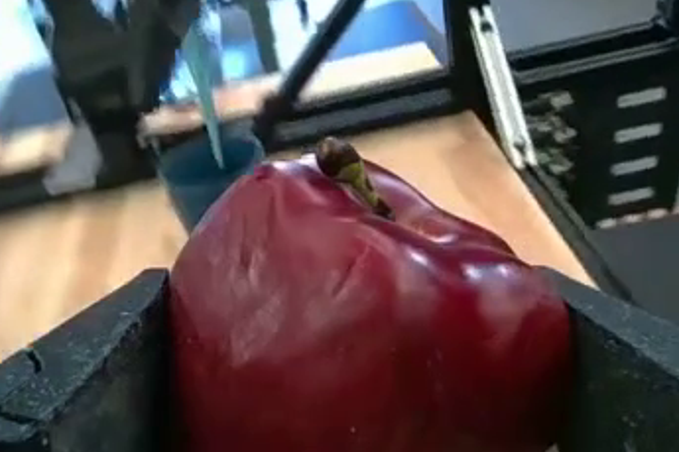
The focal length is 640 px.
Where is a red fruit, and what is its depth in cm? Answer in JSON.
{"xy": [370, 329], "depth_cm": 7.8}
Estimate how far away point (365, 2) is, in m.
0.580
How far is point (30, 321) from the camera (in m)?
0.523
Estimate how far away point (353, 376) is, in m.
0.078
